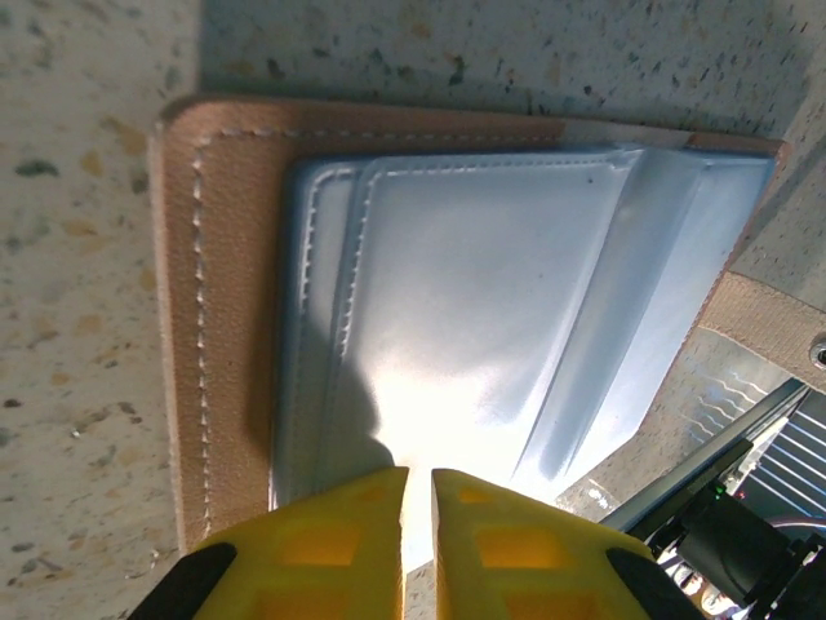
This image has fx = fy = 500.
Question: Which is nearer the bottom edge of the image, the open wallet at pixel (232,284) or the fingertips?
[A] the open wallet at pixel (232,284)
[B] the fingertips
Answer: [B]

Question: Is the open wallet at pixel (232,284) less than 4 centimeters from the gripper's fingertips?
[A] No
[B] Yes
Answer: [A]

